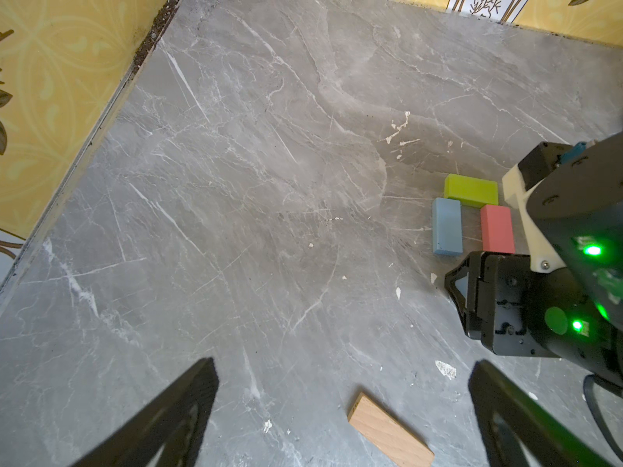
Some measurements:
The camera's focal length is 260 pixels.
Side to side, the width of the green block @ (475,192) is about 3cm.
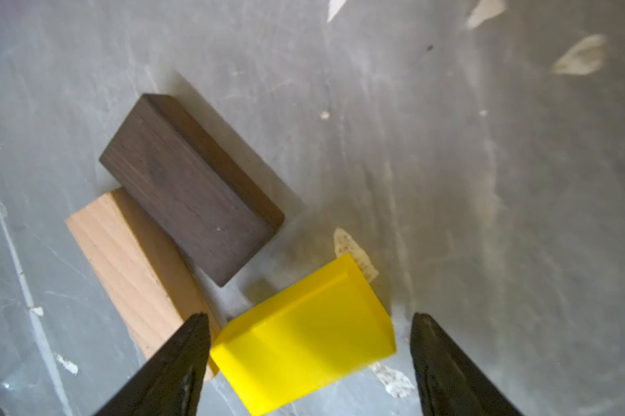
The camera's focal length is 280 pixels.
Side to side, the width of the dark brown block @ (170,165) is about 3cm.
